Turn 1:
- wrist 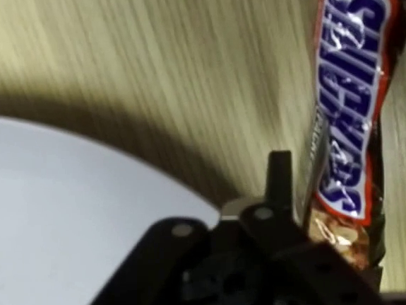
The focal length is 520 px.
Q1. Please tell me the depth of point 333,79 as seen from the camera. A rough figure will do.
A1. 15 centimetres.

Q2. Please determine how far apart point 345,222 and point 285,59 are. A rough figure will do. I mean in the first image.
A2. 6 centimetres.

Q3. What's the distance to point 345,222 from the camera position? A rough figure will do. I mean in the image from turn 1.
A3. 17 centimetres.

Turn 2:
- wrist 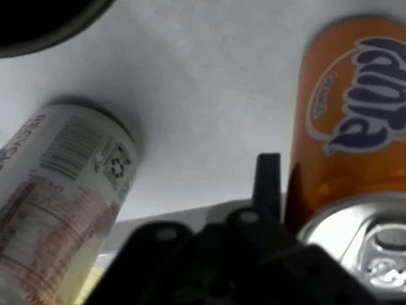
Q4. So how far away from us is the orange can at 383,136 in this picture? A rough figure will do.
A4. 14 centimetres.

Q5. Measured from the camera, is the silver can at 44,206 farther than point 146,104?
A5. No.

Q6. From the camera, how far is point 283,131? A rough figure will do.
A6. 24 centimetres.

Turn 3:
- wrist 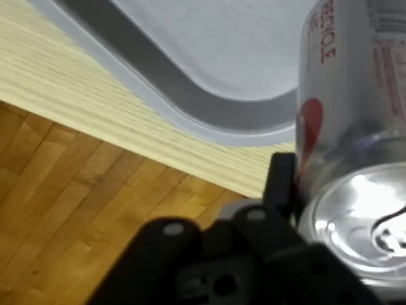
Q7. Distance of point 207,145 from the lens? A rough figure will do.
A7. 30 centimetres.

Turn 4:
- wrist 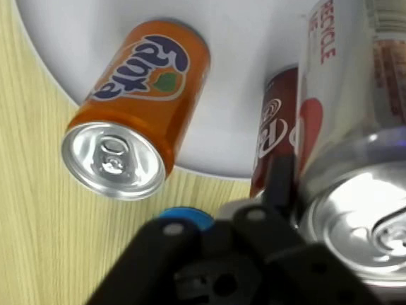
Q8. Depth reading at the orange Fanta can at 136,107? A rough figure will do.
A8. 27 centimetres.

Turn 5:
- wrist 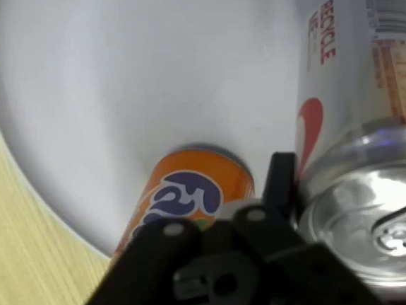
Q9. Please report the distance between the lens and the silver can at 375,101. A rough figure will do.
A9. 13 centimetres.

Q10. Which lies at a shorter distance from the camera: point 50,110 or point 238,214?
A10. Point 238,214.

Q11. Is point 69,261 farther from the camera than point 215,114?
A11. Yes.

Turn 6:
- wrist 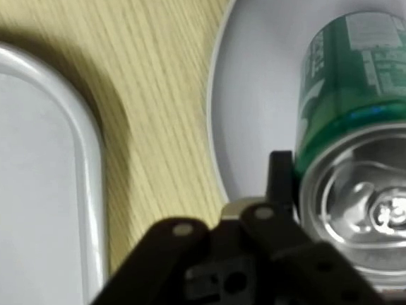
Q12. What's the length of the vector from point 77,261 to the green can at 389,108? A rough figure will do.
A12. 24 centimetres.

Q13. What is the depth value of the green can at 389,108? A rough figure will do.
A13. 13 centimetres.

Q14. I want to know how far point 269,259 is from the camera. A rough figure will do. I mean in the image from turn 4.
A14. 10 centimetres.

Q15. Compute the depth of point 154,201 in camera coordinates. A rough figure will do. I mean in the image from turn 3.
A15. 149 centimetres.

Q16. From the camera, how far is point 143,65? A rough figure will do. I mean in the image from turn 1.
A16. 19 centimetres.

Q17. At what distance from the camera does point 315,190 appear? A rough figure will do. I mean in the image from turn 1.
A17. 17 centimetres.

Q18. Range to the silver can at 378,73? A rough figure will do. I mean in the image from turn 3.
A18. 14 centimetres.

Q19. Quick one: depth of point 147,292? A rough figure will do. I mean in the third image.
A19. 10 centimetres.

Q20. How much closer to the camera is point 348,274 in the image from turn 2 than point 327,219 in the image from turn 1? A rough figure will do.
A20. 9 centimetres.

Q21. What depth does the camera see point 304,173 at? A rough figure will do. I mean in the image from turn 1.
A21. 19 centimetres.

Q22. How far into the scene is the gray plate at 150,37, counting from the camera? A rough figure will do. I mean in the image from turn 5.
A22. 24 centimetres.

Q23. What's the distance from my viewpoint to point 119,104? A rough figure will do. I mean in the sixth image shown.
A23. 28 centimetres.

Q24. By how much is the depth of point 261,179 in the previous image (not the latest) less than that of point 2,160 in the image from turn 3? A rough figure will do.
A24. 114 centimetres.

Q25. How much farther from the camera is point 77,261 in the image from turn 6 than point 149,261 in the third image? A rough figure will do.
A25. 21 centimetres.

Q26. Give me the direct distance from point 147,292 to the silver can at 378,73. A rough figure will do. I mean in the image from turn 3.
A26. 9 centimetres.

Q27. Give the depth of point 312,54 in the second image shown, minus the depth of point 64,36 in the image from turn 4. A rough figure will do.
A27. -16 centimetres.

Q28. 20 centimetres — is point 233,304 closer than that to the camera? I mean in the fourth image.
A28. Yes.

